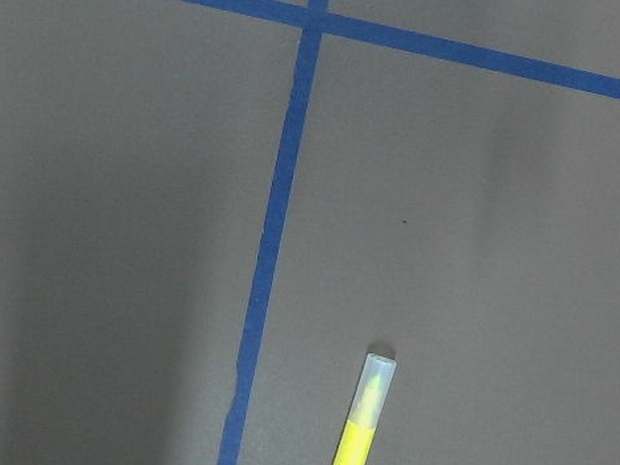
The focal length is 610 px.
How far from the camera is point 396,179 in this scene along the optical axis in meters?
0.31

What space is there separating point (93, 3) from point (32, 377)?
0.19 meters

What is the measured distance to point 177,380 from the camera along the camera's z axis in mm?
315

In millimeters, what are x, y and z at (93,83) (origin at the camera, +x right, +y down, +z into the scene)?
(-107, -74, 309)

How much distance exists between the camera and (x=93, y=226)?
1.022 feet

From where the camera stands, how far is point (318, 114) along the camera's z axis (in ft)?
1.02

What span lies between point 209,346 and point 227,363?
1.3cm

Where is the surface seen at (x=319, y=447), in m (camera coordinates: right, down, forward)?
(0.005, 0.114, 0.318)

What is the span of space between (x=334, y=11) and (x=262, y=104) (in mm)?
59

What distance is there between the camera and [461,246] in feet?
1.03

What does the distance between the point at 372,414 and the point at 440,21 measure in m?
0.21

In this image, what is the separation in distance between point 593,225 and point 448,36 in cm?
12.6

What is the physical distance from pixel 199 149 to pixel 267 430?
0.15m

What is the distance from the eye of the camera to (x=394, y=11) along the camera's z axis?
31.1cm

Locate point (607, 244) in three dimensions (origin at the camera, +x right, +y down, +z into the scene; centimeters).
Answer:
(15.9, 0.7, 31.7)

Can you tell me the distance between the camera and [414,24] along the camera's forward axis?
0.31 metres

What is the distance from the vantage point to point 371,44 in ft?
1.02

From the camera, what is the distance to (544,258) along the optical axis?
316mm
